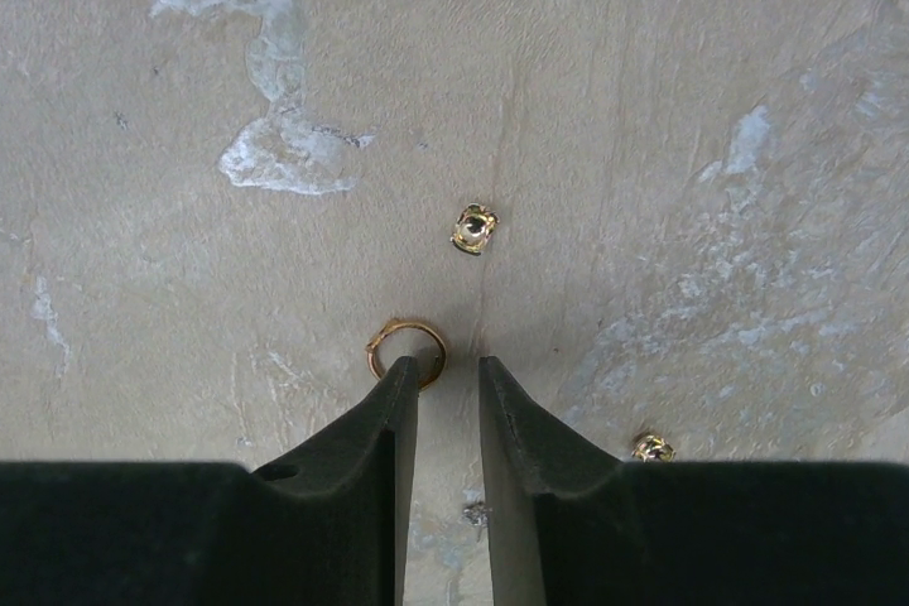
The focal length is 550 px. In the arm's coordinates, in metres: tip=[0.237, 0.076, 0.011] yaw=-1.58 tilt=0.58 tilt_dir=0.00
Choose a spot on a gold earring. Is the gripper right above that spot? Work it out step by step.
Gold earring: at (476, 227)
Going straight down, the gripper lands at: (447, 361)
Error right in the picture ≈ 0.007 m
Error up in the picture ≈ 0.039 m
Picture right, in the arm's axes = (cos(yaw), sin(yaw)) = (cos(-1.58), sin(-1.58)) = (-0.009, -1.000)
Picture up, in the arm's axes = (-sin(yaw), cos(yaw)) = (1.000, -0.009)
Move = error right × picture right + error up × picture up = 0.007 × (-0.009, -1.000) + 0.039 × (1.000, -0.009) = (0.039, -0.007) m
New position = tip + move = (0.237, 0.076) + (0.039, -0.007) = (0.276, 0.069) m
Length of the move = √(0.039² + (-0.007)²) = 0.040 m
Lined up (within 0.02 m)? 0.040 ≥ 0.02, so no
